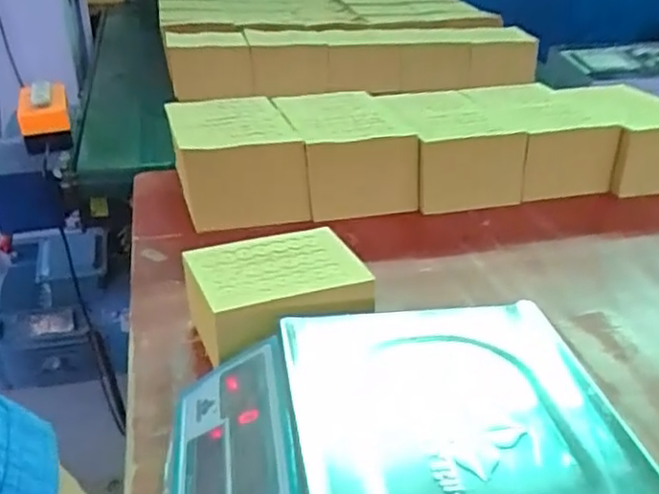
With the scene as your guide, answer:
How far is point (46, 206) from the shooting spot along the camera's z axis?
3.296 feet

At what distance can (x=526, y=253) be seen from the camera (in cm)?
87.6

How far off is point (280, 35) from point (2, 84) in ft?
1.948

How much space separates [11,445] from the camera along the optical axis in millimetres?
286

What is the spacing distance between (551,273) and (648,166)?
348mm

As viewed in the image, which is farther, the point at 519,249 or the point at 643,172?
the point at 643,172

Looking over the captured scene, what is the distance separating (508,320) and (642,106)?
0.657m

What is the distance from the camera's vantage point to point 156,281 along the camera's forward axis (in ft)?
2.566

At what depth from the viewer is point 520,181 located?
3.317 ft

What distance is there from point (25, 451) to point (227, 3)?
1489mm

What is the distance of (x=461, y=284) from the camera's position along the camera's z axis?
2.723 ft

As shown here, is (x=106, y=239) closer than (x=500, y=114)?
No

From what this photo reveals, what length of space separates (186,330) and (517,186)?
563mm

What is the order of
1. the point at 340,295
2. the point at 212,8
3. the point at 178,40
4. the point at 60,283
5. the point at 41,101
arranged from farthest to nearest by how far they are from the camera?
the point at 212,8 > the point at 60,283 > the point at 178,40 > the point at 41,101 > the point at 340,295

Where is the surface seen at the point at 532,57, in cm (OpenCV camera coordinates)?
(46.3, -43.3, 153.2)

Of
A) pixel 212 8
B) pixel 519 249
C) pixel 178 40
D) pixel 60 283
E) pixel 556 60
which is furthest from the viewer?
pixel 556 60

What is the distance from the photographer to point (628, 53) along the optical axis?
7.803 ft

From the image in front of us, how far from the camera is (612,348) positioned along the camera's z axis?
72.0cm

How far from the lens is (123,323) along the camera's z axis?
1.506 meters

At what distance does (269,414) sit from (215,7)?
1333 mm

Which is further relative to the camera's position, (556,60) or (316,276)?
(556,60)

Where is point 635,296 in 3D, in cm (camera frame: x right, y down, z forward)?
(37.9, 6.1, 82.8)

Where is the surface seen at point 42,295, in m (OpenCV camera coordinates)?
(-0.632, 0.107, 1.488)
